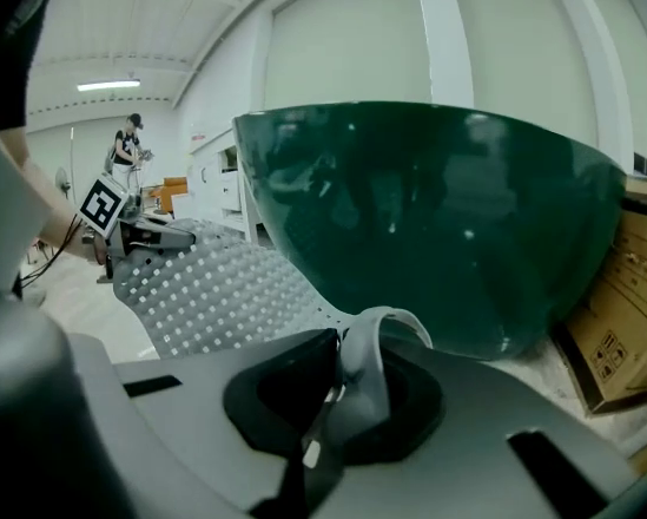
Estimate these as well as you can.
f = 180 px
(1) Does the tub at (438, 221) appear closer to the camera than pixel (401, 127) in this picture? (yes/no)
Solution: No.
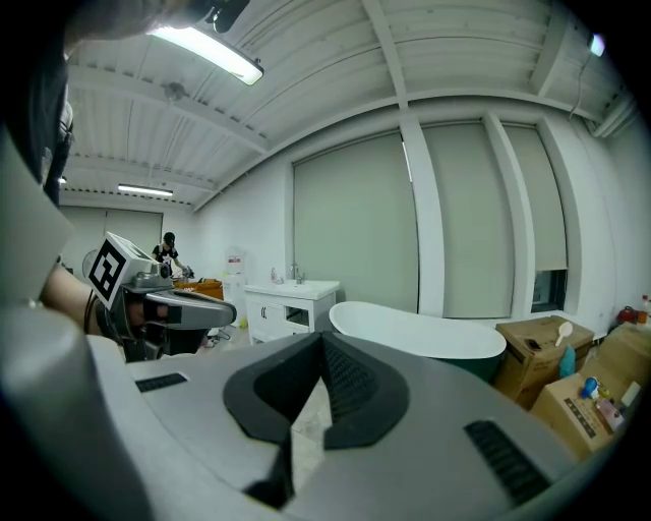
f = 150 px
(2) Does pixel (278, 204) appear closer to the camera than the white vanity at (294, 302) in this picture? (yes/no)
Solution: No.
